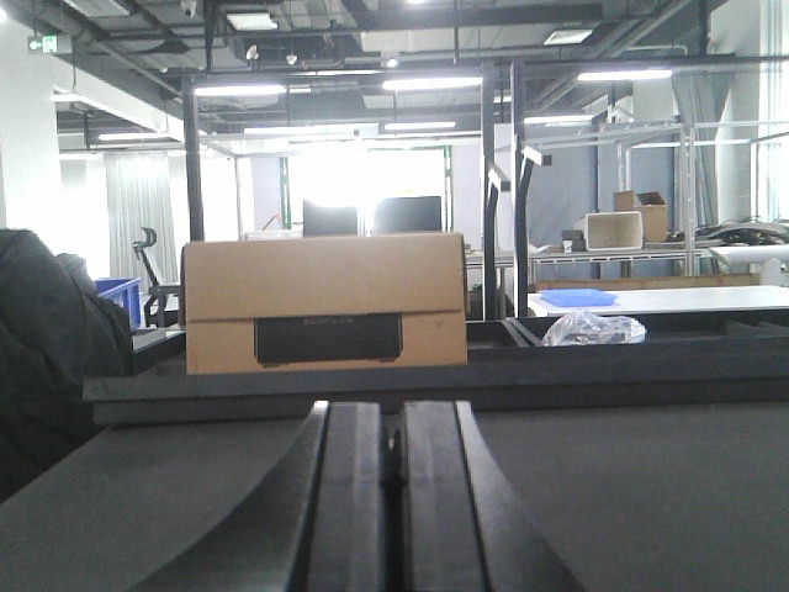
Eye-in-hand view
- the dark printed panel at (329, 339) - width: 0.07 metres
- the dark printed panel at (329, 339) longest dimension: 0.24 metres
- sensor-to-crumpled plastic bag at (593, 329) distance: 1.71 metres
